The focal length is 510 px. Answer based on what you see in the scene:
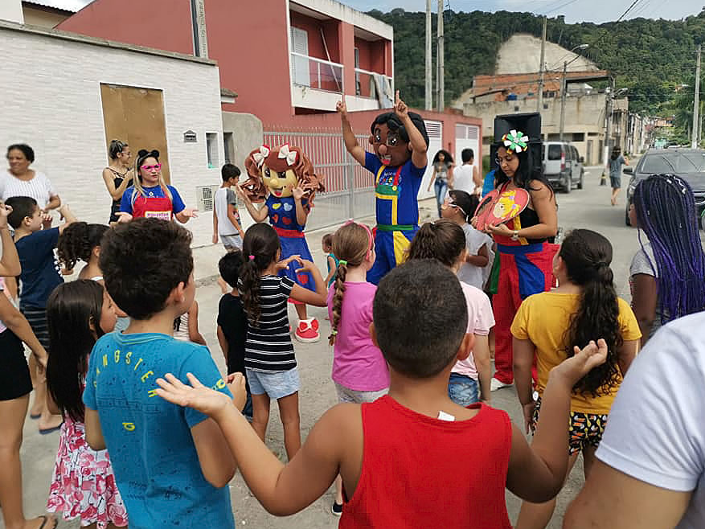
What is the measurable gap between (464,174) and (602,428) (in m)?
9.01

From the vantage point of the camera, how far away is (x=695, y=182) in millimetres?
10702

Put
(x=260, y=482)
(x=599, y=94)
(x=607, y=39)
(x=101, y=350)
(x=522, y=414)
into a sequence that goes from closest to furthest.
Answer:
(x=260, y=482)
(x=101, y=350)
(x=522, y=414)
(x=599, y=94)
(x=607, y=39)

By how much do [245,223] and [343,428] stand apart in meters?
9.30

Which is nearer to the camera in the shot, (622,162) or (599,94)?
(622,162)

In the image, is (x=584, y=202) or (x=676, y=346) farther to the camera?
(x=584, y=202)

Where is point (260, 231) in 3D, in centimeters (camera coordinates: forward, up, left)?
(281, 18, 50)

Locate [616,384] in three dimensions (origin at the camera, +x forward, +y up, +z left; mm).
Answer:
(2234, -522, -1144)

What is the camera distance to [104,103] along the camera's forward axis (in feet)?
25.4

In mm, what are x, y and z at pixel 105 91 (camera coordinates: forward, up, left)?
(7770, 2616, 3726)

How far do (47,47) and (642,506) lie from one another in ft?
27.8

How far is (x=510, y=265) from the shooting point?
155 inches

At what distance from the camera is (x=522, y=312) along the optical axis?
2.38 meters

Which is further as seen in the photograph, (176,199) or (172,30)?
(172,30)

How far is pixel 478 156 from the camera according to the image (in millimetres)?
22372

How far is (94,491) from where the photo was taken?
2161mm

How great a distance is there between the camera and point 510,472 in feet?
4.26

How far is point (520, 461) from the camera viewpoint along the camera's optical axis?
1279 millimetres

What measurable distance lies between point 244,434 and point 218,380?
0.25 m

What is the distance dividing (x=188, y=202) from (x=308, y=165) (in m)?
4.30

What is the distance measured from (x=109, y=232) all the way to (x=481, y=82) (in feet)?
178

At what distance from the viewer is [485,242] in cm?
431

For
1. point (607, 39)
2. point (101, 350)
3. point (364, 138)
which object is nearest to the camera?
point (101, 350)
